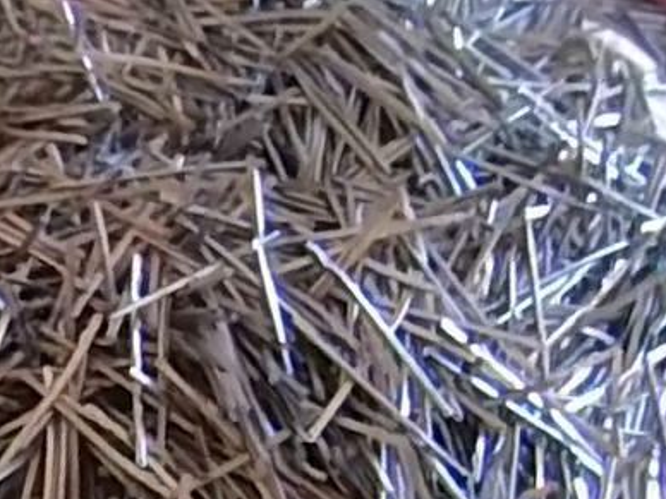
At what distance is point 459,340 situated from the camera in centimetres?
50.6

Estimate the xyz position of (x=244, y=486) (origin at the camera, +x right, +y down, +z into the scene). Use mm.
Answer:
(-41, 109, 494)

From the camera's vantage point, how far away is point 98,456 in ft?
1.653

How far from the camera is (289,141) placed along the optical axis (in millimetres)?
633

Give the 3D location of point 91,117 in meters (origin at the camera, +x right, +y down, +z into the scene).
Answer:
(-0.137, -0.074, 0.610)

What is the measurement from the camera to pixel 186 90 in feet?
2.051

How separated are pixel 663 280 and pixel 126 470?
0.322m

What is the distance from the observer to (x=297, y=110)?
2.110 ft

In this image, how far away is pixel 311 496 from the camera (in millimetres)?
495

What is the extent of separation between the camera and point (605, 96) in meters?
0.745

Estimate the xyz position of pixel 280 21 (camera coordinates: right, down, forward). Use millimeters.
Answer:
(-32, -134, 648)

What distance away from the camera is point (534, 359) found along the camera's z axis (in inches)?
21.19

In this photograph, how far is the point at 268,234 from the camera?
537mm

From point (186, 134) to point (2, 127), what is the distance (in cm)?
12.4
